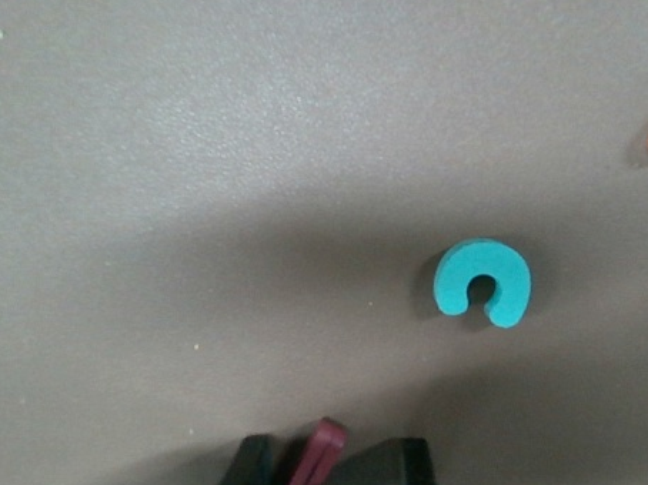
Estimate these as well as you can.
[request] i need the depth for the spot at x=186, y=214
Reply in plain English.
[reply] Looking through the camera, the spot at x=186, y=214 is about 14.9 cm away.
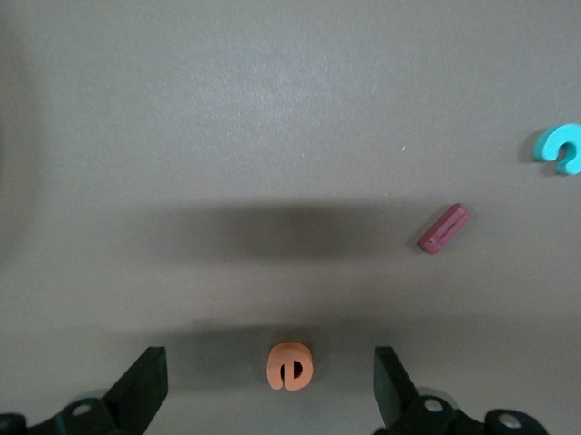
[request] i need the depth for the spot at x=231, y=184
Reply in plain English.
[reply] Looking through the camera, the spot at x=231, y=184 is about 17.7 cm away.
